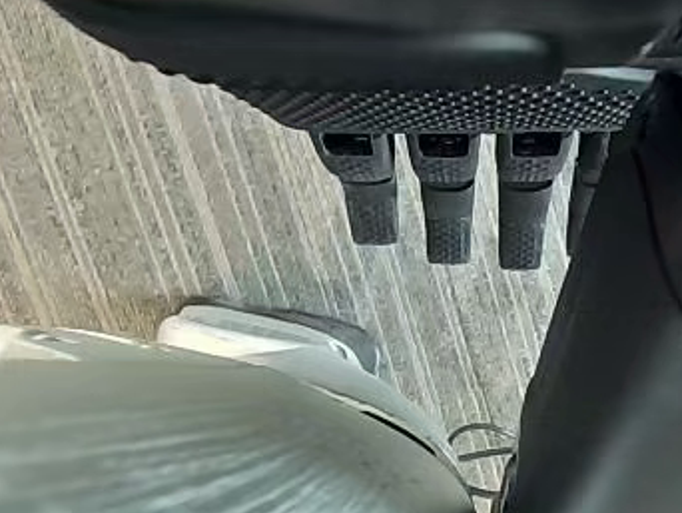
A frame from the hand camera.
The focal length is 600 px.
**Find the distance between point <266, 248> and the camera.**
Depth: 680 mm.

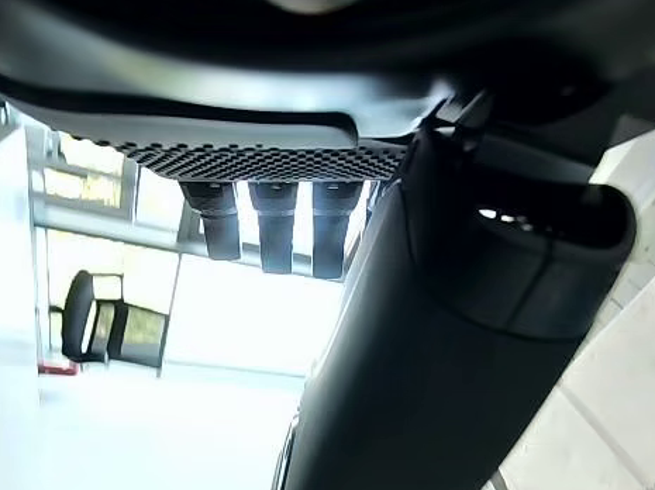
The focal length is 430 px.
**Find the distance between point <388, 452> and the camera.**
Depth: 73 mm.

